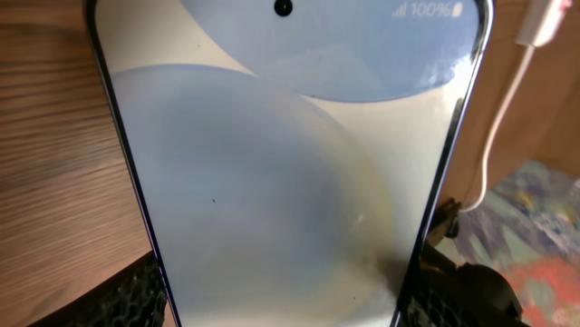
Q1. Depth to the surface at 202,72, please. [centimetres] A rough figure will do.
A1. about 6 centimetres

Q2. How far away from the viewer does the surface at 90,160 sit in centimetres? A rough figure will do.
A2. about 17 centimetres

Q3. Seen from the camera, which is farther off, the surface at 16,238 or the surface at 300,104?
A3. the surface at 16,238

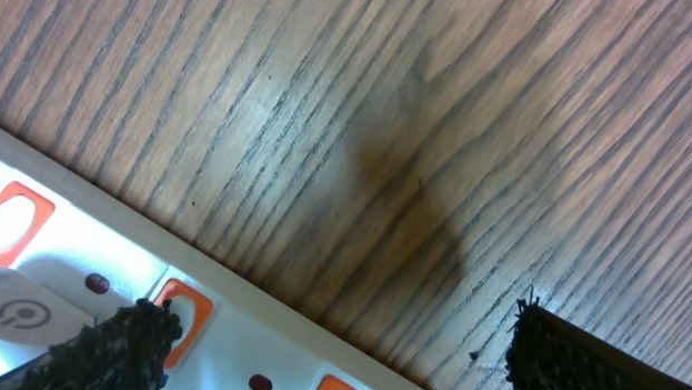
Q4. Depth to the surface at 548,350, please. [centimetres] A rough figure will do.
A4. about 8 centimetres

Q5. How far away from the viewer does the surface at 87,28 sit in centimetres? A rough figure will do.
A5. about 12 centimetres

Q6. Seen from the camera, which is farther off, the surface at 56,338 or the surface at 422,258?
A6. the surface at 422,258

